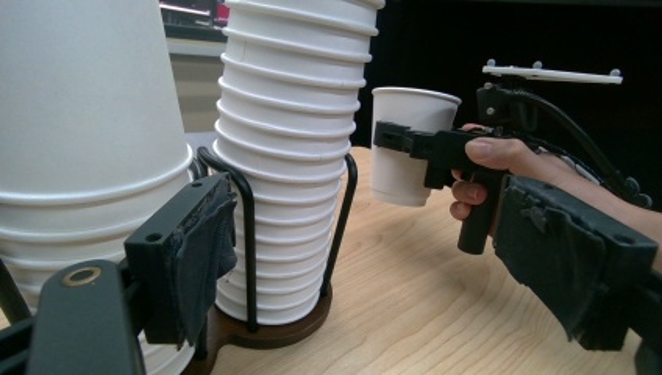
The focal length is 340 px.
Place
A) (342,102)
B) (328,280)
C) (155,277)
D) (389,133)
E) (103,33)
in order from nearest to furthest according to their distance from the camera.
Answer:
(155,277), (103,33), (342,102), (328,280), (389,133)

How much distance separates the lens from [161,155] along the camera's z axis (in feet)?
0.471

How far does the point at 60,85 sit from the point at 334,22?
0.115 metres

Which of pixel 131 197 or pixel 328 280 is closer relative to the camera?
pixel 131 197

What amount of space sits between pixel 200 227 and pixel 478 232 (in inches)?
10.97

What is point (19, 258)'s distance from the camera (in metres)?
0.127

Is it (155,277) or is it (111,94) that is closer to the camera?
(155,277)

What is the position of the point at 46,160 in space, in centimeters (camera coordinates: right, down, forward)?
(-9.8, -1.0, 11.6)

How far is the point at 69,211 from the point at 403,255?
0.303 metres

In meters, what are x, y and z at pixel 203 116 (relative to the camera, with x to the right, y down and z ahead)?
(-0.601, -0.337, 1.600)

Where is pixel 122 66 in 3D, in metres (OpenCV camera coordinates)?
(-0.076, -0.044, 0.122)

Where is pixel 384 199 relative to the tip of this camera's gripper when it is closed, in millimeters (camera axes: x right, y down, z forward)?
(45, 4, 227)

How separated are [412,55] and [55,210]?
3.801 feet

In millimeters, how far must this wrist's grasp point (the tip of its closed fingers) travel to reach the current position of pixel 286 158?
85

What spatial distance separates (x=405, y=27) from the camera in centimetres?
112.5

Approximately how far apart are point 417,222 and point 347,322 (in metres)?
0.201

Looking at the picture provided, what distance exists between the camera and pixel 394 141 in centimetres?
30.7

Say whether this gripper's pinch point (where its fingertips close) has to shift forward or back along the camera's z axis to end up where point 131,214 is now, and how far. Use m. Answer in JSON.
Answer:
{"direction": "forward", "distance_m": 0.023}

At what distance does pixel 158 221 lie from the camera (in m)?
0.073

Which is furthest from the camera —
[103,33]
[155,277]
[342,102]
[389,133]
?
[389,133]

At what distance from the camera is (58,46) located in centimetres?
10.8

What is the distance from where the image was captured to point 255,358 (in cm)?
22.9

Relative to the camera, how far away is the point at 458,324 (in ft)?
0.928

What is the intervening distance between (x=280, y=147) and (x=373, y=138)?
0.162 m

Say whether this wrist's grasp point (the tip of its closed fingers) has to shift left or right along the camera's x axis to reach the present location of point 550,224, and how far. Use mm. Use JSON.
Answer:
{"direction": "right", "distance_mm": 44}

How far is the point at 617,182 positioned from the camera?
0.249 m

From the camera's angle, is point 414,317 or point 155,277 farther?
point 414,317
